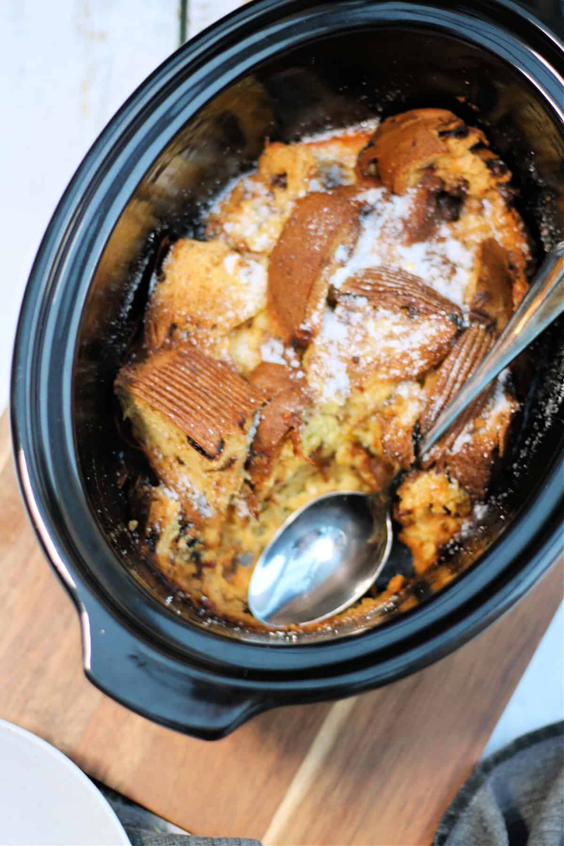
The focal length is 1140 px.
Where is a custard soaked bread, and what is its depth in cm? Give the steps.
Position in the image: (327, 350)
Edge pixels: (175, 587), (467, 126)
Size in the image = √((467 - 175)² + (587 - 126)²) = 546 px
True size ≈ 24.5 cm
Distance from the camera = focal length · true size / size in the image = 1140 · 24.5 / 546 = 51.2 cm
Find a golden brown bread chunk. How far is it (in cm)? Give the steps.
Position in the image: (477, 418)
Edge pixels: (467, 330), (473, 496)
Size in the image = √((473 - 467)² + (496 - 330)²) = 166 px
True size ≈ 7.4 cm
Distance from the camera = focal length · true size / size in the image = 1140 · 7.4 / 166 = 50.8 cm
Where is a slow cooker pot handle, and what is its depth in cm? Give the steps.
Position in the image: (160, 681)
Edge pixels: (82, 637), (238, 725)
Size in the image = √((238 - 82)² + (725 - 637)²) = 179 px
True size ≈ 6.9 cm
Distance from the camera = focal length · true size / size in the image = 1140 · 6.9 / 179 = 43.9 cm
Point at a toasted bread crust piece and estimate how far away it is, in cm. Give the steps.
Position in the image: (191, 423)
Edge pixels: (159, 352), (227, 506)
Size in the image = √((227 - 159)² + (506 - 352)²) = 168 px
True size ≈ 7.3 cm
Distance from the camera = focal length · true size / size in the image = 1140 · 7.3 / 168 = 49.5 cm
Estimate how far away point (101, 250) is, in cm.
46.9
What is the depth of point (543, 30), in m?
0.463
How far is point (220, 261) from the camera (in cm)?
51.1
